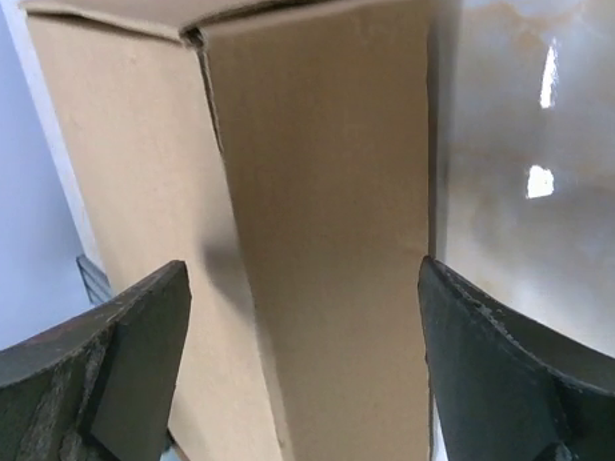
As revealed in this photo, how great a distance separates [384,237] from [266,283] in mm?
41

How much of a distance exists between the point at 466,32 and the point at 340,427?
128mm

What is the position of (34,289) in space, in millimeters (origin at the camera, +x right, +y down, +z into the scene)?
(-373, 81, 723)

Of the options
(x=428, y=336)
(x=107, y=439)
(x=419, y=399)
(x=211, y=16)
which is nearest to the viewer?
(x=107, y=439)

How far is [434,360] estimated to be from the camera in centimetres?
13.2

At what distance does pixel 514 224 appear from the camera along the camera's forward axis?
0.485 ft

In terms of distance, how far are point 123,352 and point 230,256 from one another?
0.136ft

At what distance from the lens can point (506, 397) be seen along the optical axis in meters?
0.09

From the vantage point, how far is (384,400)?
18.5 cm

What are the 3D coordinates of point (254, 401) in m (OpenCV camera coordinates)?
(-0.016, 0.053, 0.164)

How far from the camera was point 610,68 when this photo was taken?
112mm

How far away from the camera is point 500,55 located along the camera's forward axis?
0.432 ft

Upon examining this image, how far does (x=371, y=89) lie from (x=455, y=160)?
4.1 cm

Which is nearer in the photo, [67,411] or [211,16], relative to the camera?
[67,411]

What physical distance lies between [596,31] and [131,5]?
12.6 cm

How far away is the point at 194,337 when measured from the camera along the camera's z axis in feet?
0.65

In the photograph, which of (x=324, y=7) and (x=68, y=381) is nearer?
(x=68, y=381)

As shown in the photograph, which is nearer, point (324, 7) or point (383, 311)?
point (324, 7)

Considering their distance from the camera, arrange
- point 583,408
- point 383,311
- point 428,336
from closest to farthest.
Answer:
point 583,408, point 428,336, point 383,311

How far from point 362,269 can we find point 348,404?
0.05 m

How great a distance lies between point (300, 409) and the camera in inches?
6.26

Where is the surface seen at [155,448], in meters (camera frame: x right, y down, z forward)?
(-0.034, 0.048, 0.118)

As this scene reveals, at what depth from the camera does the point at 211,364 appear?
18.9 centimetres
